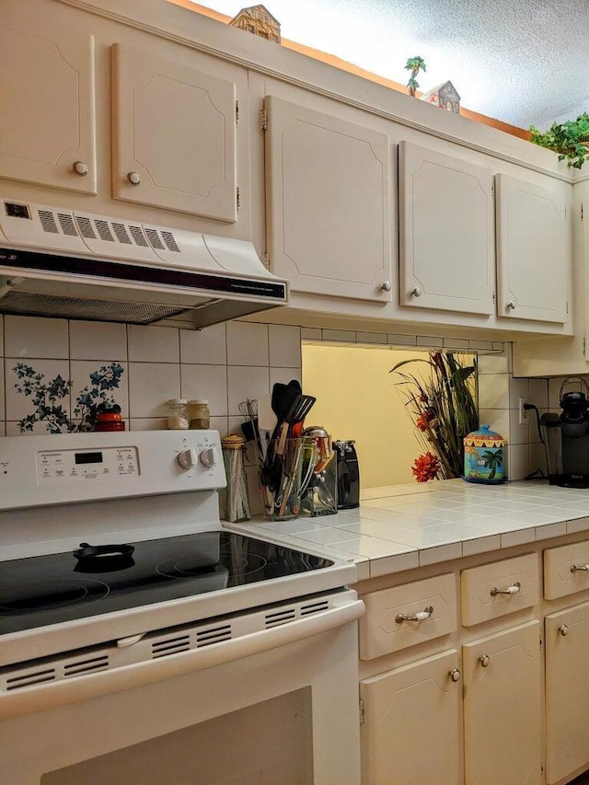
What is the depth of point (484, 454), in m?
2.492
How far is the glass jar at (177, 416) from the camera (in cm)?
167.1
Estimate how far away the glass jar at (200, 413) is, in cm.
169.5
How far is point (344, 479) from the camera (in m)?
1.965
